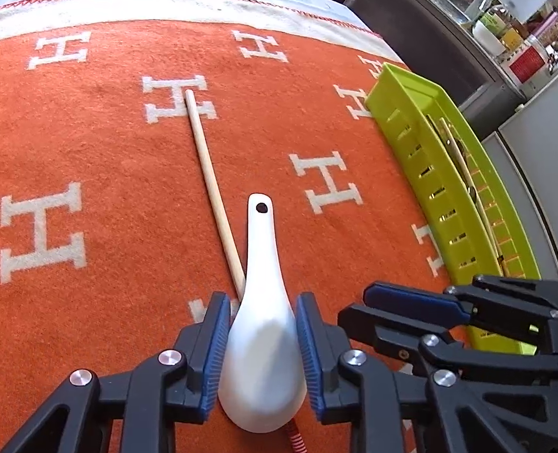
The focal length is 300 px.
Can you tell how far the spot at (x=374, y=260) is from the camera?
about 18.8 centimeters
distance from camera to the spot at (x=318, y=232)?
about 17.7 centimeters
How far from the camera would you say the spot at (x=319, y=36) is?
about 30.8 centimeters
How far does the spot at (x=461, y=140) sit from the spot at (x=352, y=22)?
about 27.6 centimeters
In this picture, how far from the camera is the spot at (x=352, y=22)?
about 40.3 centimeters
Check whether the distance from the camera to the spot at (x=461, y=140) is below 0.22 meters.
no
